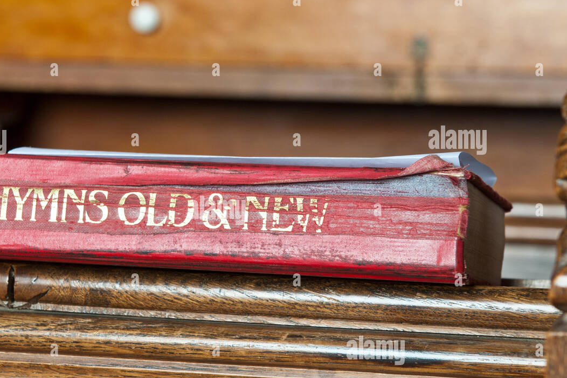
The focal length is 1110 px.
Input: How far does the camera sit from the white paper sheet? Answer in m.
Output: Looking through the camera, the white paper sheet is about 0.418 meters away.
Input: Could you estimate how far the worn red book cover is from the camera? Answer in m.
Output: Seen from the camera, the worn red book cover lies at a depth of 0.410 meters.
